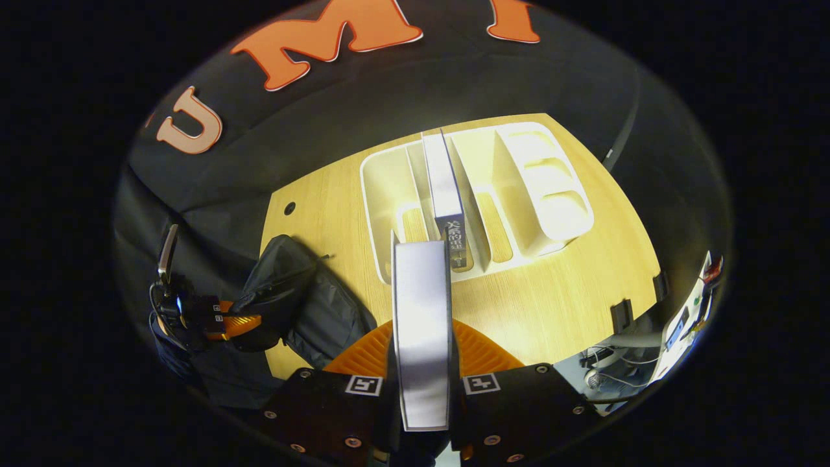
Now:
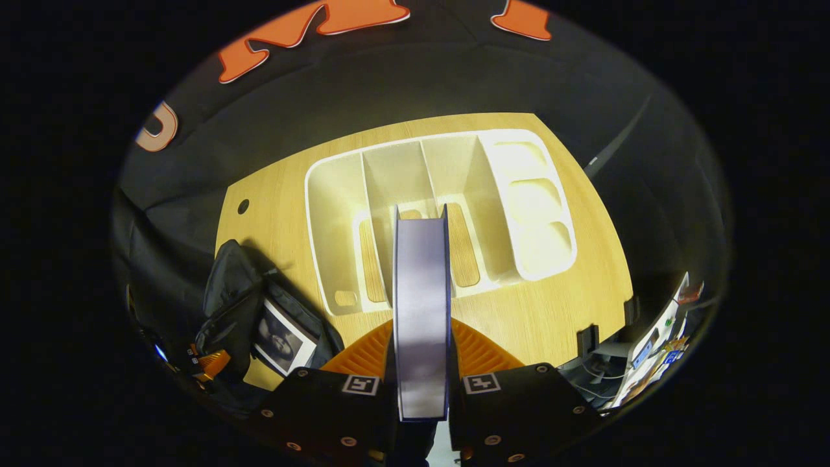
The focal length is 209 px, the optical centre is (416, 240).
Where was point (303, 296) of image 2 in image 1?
[344, 283]
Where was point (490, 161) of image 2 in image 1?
[508, 148]
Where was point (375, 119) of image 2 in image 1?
[409, 127]
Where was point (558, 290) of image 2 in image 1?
[586, 265]
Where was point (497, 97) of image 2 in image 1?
[509, 101]
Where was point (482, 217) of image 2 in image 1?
[510, 199]
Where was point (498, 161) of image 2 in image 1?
[515, 148]
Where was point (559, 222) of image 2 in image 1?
[572, 192]
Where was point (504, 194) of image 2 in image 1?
[523, 171]
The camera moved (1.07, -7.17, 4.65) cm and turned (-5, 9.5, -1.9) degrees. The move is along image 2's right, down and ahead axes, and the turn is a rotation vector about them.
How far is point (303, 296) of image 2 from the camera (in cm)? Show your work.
In image 1: (344, 283)
Lens distortion: too large to triangulate
Estimated depth ≈ 37.6 cm
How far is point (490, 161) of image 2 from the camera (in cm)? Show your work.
In image 1: (508, 148)
Lens distortion: too large to triangulate
Estimated depth ≈ 23.6 cm
